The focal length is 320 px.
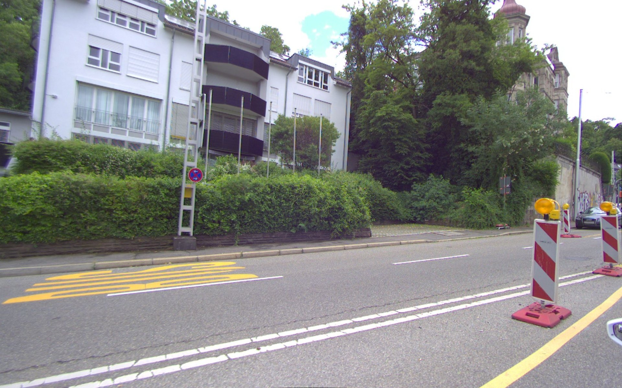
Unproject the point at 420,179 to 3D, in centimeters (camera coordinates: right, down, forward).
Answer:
(819, -122, 2437)

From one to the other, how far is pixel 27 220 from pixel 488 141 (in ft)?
74.7

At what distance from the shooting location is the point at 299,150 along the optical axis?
60.9 feet

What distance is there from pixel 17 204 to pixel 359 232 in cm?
1091

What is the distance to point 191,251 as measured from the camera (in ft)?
29.7

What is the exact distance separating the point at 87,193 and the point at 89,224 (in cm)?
83

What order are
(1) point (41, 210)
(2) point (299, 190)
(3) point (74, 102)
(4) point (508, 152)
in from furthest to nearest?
(4) point (508, 152) → (3) point (74, 102) → (2) point (299, 190) → (1) point (41, 210)

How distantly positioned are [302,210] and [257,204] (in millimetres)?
1767

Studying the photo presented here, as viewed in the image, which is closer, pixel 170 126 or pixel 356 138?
pixel 170 126

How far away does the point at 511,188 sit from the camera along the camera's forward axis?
20.5 metres

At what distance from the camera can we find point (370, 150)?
89.1 feet

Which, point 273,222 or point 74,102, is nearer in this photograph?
point 273,222

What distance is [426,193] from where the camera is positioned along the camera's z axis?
20.7 m

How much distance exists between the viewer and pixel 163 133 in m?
20.7

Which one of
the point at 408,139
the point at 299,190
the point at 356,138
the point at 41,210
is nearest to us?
the point at 41,210

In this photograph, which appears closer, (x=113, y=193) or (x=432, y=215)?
(x=113, y=193)

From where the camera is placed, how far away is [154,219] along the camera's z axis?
31.6 feet

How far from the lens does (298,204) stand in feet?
38.4

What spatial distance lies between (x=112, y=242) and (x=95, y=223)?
2.20ft

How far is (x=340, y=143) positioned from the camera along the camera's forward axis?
93.7ft

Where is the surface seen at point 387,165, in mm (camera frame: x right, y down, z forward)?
(5813, -2329, 25138)

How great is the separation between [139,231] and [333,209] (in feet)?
22.6

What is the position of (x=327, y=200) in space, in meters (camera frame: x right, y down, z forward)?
(0.54, 0.17, 12.43)
